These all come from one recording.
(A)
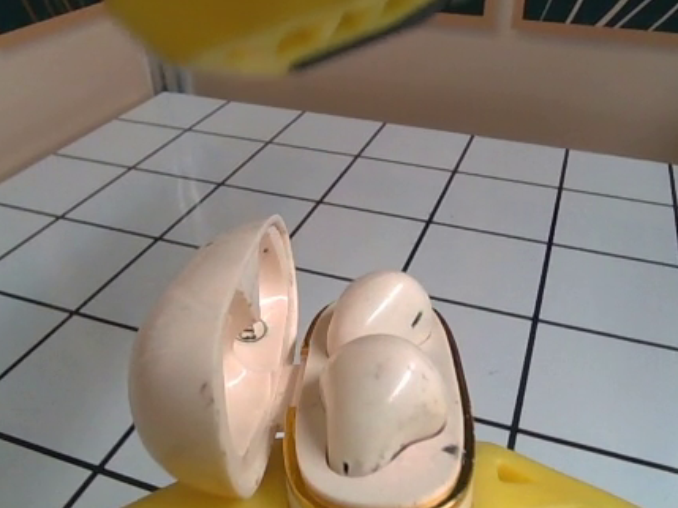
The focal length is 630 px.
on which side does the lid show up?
left
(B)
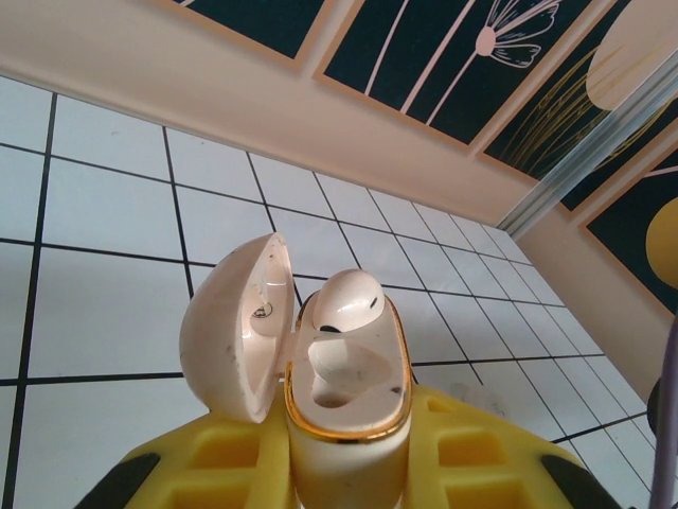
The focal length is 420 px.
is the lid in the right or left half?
left
